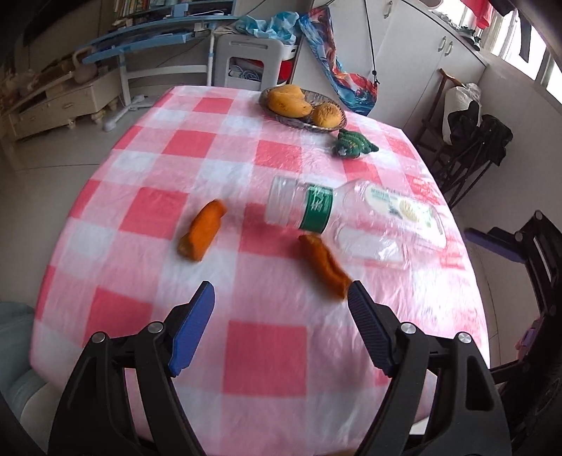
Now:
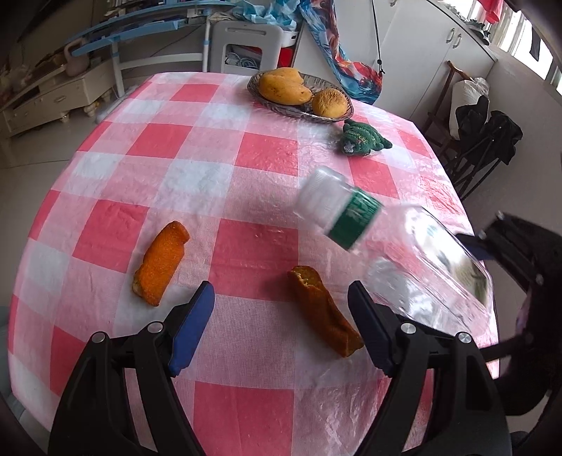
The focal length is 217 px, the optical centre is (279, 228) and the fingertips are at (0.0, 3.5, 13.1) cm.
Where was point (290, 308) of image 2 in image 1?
[301, 263]
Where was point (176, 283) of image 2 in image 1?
[215, 245]
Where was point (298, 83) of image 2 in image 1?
[300, 99]
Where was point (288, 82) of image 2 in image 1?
[292, 99]
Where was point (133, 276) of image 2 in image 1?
[179, 241]
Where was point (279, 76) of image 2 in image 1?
[284, 93]
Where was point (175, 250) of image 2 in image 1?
[215, 221]
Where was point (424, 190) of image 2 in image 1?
[407, 185]
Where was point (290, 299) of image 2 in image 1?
[301, 257]
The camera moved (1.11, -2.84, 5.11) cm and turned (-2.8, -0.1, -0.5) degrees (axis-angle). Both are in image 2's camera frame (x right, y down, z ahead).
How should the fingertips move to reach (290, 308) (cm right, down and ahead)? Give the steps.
In image 1: (301, 263)
Lens distortion: small
Without the rotation = (301, 263) rotated by (2.8, 0.1, 0.5) degrees = (301, 252)
Parallax in y = 252 - 308 = -56 px
Pixels from centre = 252 - 228 = 24 px
Depth = (focal length * move down - pixels from centre * move ahead) / parallax = (217 * (-2.84) - 24 * 5.11) / (-56) = (-616.28 - 122.64) / (-56) = -738.92 / (-56) = 13.2 cm
Right of the camera: about 0.7 cm
Down from the camera: about 5.1 cm
Offset = (right, down, depth) - fingertips = (0.7, 5.1, 13.2) - (0.0, 3.5, 13.1) = (0.7, 1.6, 0.1) cm
Between the fingers? maybe
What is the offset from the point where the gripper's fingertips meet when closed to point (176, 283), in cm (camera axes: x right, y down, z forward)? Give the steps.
In image 1: (215, 245)
Lens distortion: too large to triangulate
Estimated depth: about 12.0 cm
Right of the camera: about -6.4 cm
Down from the camera: about 3.4 cm
Offset = (right, down, depth) - fingertips = (-6.4, 3.4, 12.0) - (0.0, 3.5, 13.1) = (-6.4, -0.1, -1.1) cm
Between the fingers? no
